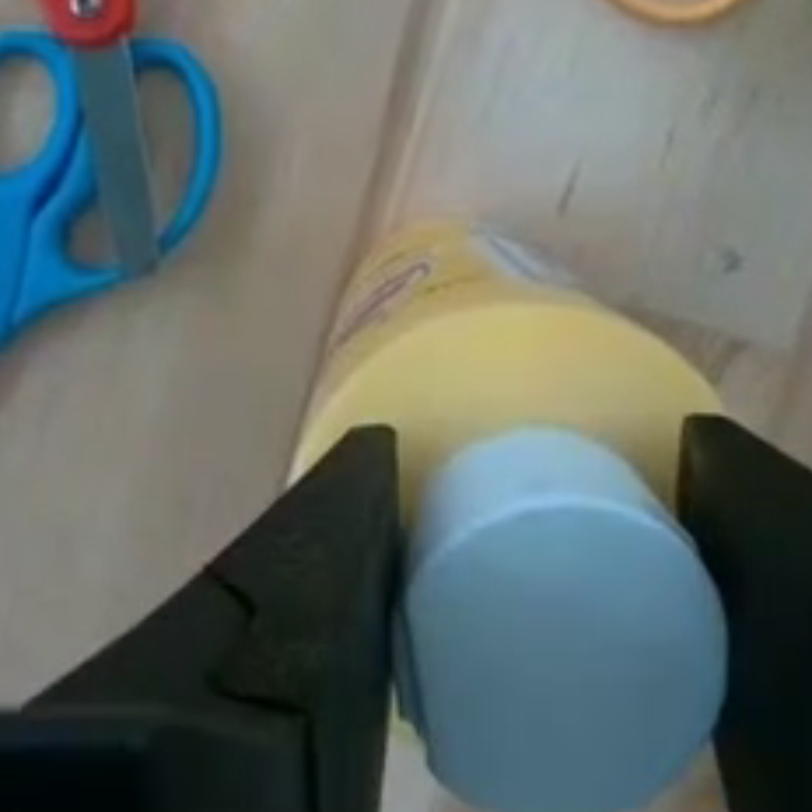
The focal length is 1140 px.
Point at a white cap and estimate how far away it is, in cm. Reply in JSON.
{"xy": [565, 610], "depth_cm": 8.7}
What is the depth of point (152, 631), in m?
0.07
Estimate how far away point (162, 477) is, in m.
0.25
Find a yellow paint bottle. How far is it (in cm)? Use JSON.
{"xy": [533, 397], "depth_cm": 11.3}
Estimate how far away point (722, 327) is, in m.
0.26
